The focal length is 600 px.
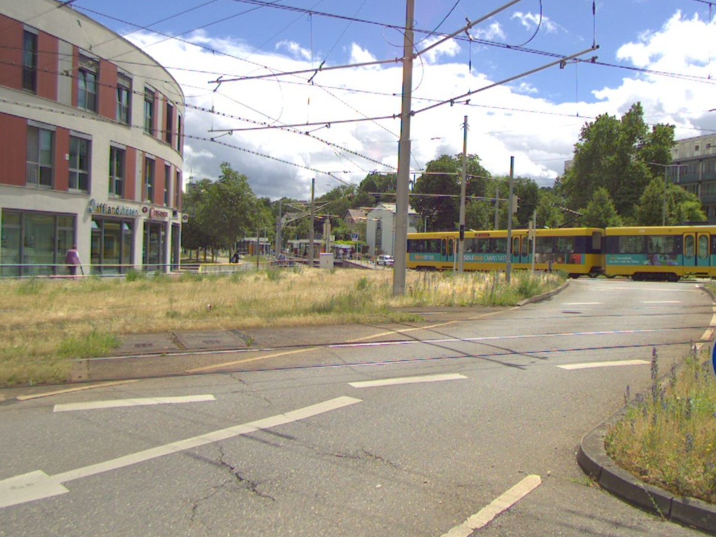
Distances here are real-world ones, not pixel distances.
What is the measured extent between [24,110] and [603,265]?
36404 millimetres

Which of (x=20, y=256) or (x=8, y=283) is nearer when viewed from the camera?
(x=8, y=283)

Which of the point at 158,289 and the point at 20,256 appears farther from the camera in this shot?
the point at 20,256

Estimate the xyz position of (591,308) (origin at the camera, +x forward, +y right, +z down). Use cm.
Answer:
(1473, 567, 94)

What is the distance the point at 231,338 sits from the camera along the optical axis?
919 centimetres

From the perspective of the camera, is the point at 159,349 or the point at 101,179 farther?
the point at 101,179

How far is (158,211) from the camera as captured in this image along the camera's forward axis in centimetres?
3831

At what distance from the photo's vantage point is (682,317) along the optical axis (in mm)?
13467

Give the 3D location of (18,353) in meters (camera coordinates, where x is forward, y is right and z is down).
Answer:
(7.83, -4.53, 1.09)

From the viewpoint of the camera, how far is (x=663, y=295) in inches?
752

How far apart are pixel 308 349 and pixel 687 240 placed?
120 ft

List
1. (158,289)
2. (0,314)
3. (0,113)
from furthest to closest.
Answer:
(0,113)
(158,289)
(0,314)

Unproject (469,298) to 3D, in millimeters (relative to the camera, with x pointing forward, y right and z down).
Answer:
(16263, 3020, 776)

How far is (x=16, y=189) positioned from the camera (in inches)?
1012

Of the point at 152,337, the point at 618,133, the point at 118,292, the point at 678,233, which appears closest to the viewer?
the point at 152,337

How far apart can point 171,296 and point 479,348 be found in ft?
30.9

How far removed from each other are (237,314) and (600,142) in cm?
7760

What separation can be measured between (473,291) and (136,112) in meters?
25.7

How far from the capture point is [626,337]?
10385mm

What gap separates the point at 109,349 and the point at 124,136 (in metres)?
27.9

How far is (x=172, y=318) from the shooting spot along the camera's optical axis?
37.1ft

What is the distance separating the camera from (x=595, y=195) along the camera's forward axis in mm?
66566

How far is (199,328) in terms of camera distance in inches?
397
